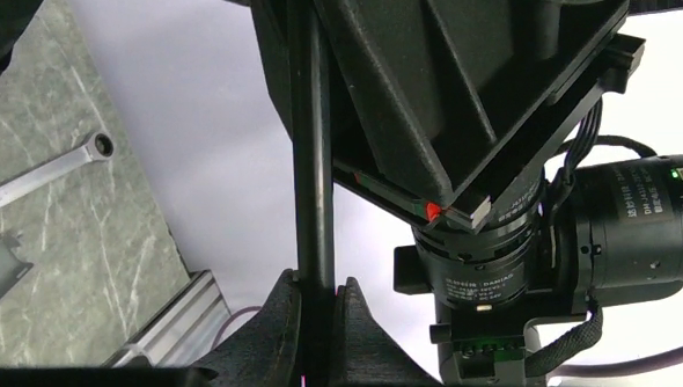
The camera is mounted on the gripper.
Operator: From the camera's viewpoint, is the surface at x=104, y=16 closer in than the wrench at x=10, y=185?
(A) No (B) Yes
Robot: A
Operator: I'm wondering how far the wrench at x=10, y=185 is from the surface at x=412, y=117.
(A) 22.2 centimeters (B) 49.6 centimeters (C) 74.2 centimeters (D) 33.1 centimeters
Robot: B
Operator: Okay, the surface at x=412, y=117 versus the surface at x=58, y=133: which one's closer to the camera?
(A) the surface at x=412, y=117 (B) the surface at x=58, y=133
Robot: A
